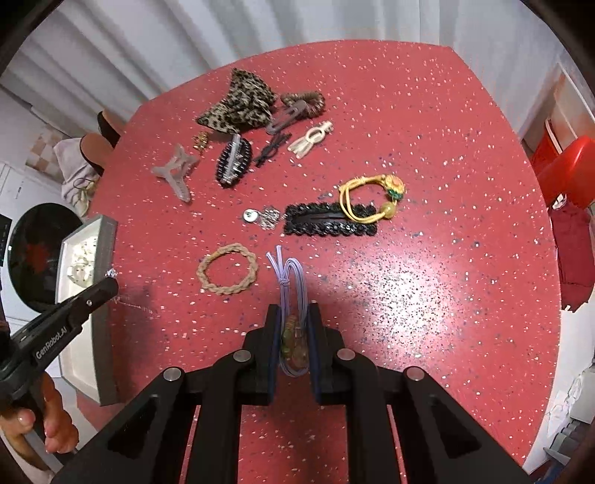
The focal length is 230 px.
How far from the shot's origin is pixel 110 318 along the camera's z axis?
9.68 inches

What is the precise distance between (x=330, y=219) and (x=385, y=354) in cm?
11.9

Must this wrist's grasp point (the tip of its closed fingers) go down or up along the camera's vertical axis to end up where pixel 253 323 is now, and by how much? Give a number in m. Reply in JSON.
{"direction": "down", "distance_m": 0.023}

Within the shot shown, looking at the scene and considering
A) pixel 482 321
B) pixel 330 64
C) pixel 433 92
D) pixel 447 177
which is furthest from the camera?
pixel 330 64

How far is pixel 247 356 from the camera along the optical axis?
74mm

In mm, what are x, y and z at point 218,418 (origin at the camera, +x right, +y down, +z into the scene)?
(-19, 43, 47)

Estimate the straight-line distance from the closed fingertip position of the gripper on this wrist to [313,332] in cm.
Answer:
4.2

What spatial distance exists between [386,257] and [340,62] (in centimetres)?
30.6

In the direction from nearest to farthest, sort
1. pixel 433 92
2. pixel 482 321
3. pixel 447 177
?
pixel 482 321
pixel 447 177
pixel 433 92

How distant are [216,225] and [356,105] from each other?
211 mm

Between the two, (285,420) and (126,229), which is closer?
(285,420)

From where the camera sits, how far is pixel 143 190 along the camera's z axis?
0.939 ft

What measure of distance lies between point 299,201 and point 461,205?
6.05 inches

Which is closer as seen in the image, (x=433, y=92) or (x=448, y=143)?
(x=448, y=143)

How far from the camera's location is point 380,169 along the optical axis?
0.633ft

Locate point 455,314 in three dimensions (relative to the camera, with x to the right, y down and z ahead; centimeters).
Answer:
(13.2, 4.8, 14.5)

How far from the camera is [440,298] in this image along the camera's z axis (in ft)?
0.499

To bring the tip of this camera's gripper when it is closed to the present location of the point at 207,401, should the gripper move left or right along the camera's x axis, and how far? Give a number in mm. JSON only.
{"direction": "left", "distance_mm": 25}

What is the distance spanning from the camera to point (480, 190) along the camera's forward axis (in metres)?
0.160

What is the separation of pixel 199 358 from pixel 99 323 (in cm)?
18.0

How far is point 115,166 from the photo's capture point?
35.0cm

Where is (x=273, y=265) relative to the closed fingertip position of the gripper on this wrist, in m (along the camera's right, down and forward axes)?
(-0.015, -0.028, 0.050)

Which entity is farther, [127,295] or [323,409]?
[127,295]

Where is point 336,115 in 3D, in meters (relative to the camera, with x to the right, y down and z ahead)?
(0.052, -0.158, 0.223)

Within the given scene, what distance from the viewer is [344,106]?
224mm

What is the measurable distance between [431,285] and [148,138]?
48.9 cm

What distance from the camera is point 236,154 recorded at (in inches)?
8.78
